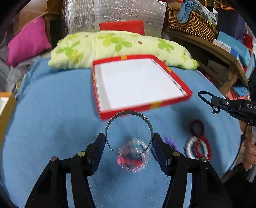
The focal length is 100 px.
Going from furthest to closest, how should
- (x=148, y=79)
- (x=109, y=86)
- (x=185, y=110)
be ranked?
(x=148, y=79) > (x=109, y=86) > (x=185, y=110)

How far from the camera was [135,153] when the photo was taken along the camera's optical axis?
15.2 centimetres

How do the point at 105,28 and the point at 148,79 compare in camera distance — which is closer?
the point at 148,79

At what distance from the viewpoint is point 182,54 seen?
16.17 inches

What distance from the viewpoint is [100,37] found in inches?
13.12

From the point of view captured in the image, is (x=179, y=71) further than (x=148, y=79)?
Yes

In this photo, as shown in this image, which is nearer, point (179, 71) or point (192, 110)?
point (192, 110)

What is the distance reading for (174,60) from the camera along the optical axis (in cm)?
40.3

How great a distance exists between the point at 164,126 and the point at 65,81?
13.37 inches

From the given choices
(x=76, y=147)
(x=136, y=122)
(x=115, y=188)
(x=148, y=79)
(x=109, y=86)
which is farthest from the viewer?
(x=148, y=79)

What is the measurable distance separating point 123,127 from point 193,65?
0.571m

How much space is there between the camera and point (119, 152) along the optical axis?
0.499 feet

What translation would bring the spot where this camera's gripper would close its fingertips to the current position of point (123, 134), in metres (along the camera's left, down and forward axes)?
(0.008, 0.010, 0.045)

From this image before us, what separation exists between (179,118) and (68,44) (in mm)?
515

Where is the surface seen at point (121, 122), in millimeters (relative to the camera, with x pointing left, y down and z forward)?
(13, 25, 192)

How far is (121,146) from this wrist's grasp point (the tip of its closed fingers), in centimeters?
4.1

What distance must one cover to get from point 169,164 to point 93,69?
333mm

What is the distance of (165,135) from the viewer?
177 mm

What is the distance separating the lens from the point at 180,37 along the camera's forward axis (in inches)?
23.55

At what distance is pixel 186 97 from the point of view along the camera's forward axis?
0.797 ft

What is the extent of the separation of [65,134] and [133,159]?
0.447 feet

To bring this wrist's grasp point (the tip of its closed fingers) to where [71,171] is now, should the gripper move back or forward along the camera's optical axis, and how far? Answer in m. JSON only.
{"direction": "back", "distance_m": 0.078}

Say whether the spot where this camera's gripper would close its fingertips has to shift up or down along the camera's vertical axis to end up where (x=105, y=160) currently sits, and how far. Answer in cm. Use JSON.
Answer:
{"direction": "down", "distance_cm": 4.7}

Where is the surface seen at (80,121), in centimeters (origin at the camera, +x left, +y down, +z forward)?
(9.8, 2.5, 18.6)

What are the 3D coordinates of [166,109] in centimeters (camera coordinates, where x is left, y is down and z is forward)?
(-9.2, 0.0, 22.3)

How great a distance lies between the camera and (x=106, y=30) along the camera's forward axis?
2.191 feet

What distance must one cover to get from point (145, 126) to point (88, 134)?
0.365 feet
